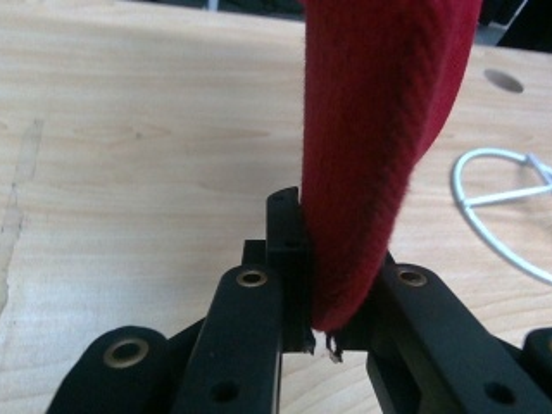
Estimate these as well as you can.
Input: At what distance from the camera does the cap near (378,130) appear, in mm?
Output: In this image, the depth of the cap near (378,130) is roughly 59 mm.
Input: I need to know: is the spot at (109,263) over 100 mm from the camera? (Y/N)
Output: Y
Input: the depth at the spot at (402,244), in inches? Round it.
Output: The depth of the spot at (402,244) is 9 in.
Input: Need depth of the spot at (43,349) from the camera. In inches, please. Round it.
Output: The spot at (43,349) lies at roughly 6 in from the camera.
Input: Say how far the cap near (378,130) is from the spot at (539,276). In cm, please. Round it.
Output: distance from the cap near (378,130) to the spot at (539,276) is roughly 25 cm
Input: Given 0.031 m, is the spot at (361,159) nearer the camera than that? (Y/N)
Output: N
